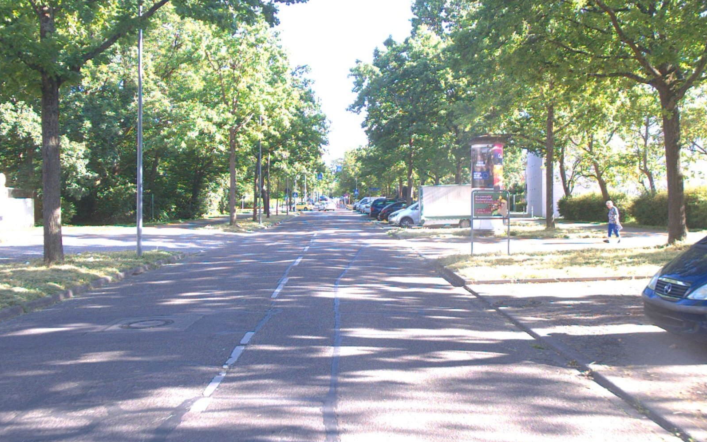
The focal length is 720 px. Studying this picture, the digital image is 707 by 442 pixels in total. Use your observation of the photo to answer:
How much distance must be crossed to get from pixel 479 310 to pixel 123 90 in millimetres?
38591

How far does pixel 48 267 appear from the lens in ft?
51.8

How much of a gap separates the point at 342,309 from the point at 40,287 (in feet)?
19.2

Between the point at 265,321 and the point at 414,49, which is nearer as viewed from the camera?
the point at 265,321

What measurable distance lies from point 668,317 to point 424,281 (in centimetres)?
690

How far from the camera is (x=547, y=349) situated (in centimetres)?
799

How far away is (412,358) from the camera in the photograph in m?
7.31

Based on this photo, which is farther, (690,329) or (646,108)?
(646,108)

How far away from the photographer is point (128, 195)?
4987 centimetres

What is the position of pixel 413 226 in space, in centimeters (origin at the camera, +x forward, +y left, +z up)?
(3510, -294, -25)

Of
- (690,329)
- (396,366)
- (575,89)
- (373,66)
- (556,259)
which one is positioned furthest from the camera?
(373,66)

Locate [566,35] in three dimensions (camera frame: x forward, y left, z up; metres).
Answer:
(22.09, -6.61, 5.51)

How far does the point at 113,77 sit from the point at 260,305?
37023 mm

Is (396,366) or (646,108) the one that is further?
(646,108)

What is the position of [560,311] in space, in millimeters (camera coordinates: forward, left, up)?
(10392, -3000, -1255)

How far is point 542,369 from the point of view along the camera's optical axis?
703 cm

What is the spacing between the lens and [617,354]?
24.6 feet

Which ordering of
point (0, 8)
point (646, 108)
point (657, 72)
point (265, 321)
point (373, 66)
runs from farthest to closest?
point (373, 66) → point (646, 108) → point (657, 72) → point (0, 8) → point (265, 321)

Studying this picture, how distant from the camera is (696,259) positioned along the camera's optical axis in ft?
25.9

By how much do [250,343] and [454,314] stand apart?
134 inches

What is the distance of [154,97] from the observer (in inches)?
1891

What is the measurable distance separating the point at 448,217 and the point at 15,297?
27067 millimetres

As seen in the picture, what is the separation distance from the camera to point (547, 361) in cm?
734
